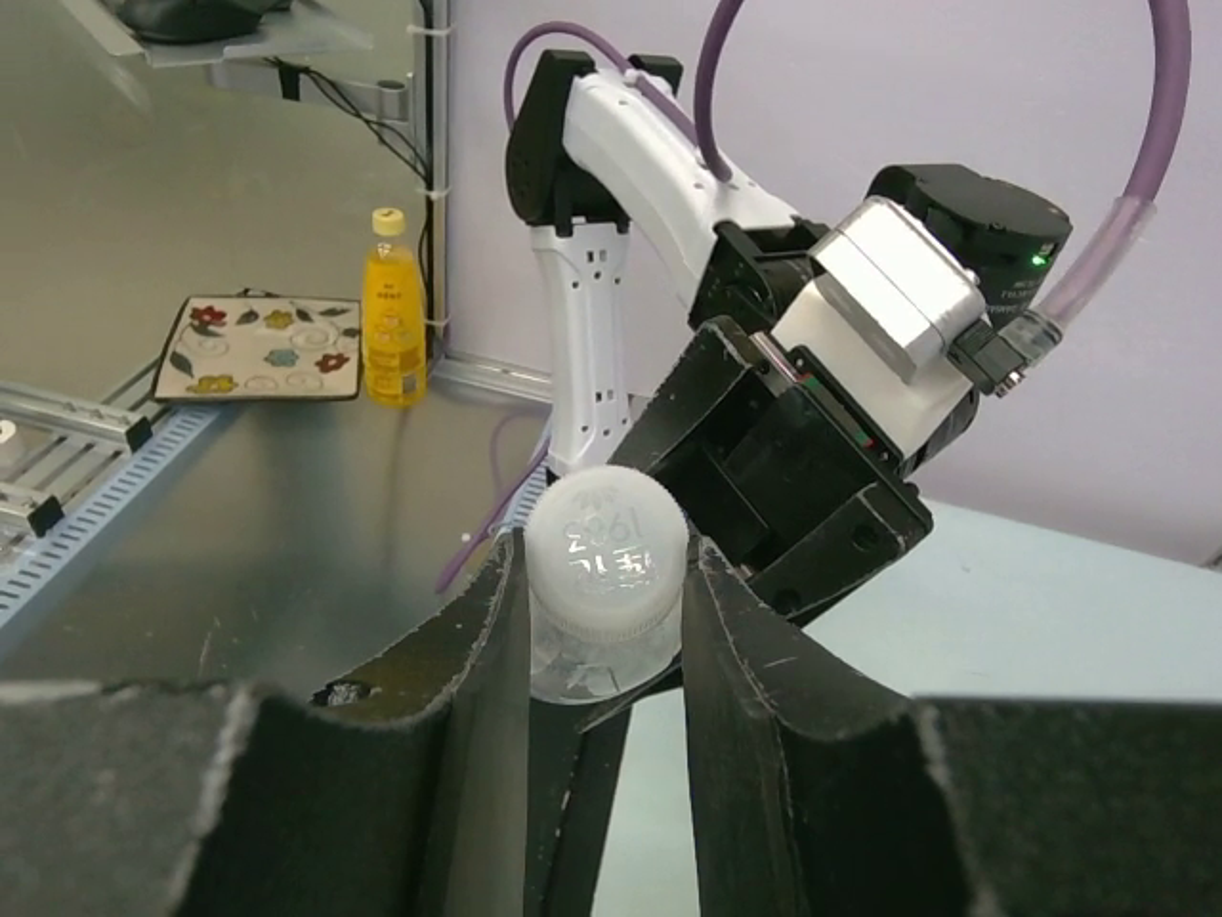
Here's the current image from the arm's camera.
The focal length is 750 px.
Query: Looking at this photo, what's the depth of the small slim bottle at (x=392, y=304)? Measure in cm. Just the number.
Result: 77.6
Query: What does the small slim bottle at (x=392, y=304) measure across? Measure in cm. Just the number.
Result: 6.1
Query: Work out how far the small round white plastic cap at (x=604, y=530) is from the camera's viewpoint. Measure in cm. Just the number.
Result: 14.2
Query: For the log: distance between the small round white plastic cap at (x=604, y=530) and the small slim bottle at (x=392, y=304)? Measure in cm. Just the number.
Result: 69.9
